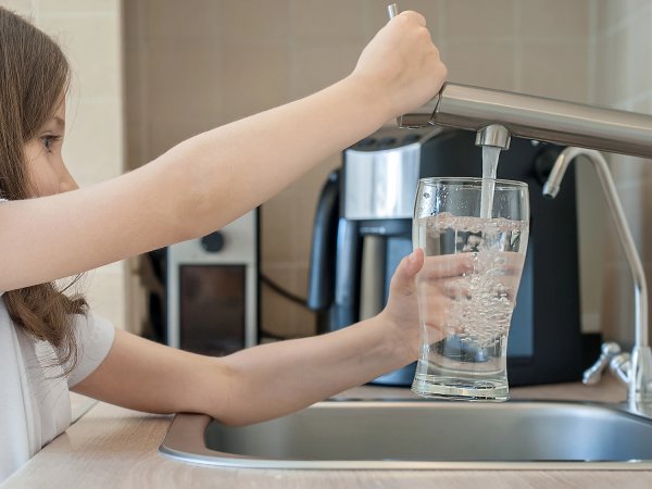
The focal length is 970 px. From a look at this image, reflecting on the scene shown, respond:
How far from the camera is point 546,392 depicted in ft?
4.04

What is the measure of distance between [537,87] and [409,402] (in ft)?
2.99

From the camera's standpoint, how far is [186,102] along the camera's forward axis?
5.85 ft

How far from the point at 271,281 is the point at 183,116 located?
1.12 ft

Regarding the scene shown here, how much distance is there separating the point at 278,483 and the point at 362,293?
0.73 metres

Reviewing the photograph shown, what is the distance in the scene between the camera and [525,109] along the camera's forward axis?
775mm

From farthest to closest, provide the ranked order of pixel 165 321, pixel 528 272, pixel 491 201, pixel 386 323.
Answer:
pixel 165 321 > pixel 528 272 > pixel 386 323 > pixel 491 201

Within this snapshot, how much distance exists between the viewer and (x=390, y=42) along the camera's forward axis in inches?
29.5

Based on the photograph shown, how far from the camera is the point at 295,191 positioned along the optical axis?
178 centimetres

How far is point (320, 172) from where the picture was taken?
5.82 feet

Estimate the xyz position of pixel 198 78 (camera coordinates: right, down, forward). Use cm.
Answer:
(-23, -30, 179)

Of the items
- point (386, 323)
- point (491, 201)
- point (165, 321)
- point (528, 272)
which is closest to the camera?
point (491, 201)

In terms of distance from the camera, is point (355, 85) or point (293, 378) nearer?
point (355, 85)

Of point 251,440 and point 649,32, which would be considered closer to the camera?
point 251,440

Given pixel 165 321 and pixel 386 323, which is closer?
pixel 386 323

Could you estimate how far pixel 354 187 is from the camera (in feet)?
4.45

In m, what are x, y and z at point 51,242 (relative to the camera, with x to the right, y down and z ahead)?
(-0.20, 0.00, 0.70)

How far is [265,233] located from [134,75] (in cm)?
38

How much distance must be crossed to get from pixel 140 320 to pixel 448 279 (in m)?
1.00

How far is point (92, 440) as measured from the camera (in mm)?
817

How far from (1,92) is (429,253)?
1.27 ft

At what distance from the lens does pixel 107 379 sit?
0.96 meters

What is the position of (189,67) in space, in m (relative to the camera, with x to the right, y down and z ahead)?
(-0.25, -0.32, 1.79)
